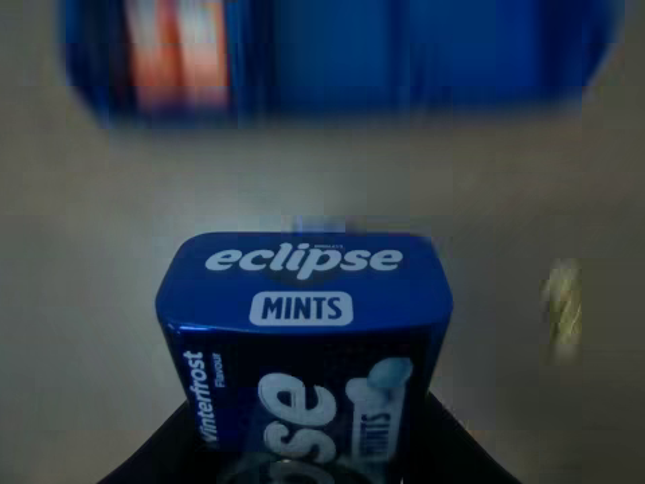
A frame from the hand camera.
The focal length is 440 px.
- Give the depth of the surface at x=59, y=312 relative to the camera.
- Close to 31 cm.
- How much farther from the camera is the surface at x=620, y=335 than the surface at x=184, y=264?
- Estimated 23 cm.
- If you stretched a string from the surface at x=184, y=264 straight to the surface at x=59, y=312, how long would it be?
- About 30 cm apart.
- How far off is the surface at x=120, y=218 from whoever took this picture?
- Looks like 31 cm.
